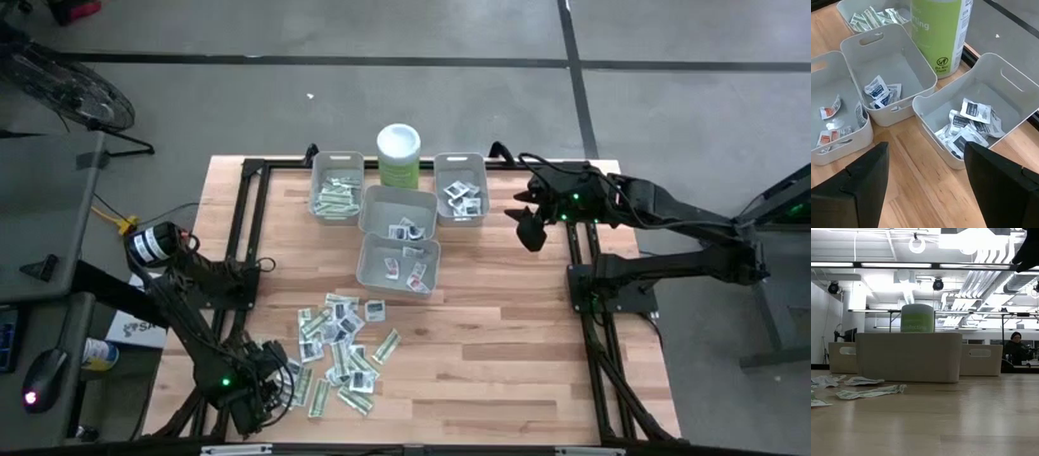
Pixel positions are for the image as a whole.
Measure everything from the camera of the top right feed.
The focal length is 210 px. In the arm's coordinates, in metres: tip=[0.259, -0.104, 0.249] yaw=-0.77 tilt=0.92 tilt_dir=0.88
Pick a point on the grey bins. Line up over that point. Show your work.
Grey bins: pixel (893, 75)
Going straight down, the gripper lands at: (932, 209)
Offset right in the picture: about -0.074 m
Offset up in the picture: about 0.279 m
Picture right, in the arm's axes = (cos(yaw), sin(yaw)) = (cos(-0.77), sin(-0.77)) = (0.718, -0.696)
Picture up, in the arm's axes = (-sin(yaw), cos(yaw)) = (0.696, 0.718)
Move = offset right * picture right + offset up * picture up = -0.074 * (0.718, -0.696) + 0.279 * (0.696, 0.718) = (0.141, 0.252) m
Target = tip + move = (0.259, -0.104) + (0.141, 0.252) = (0.400, 0.148) m
Distance to move = sqrt(0.141^2 + 0.252^2) = 0.289 m
Already lined up (within 0.02 m)? 0.289 >= 0.02, so no
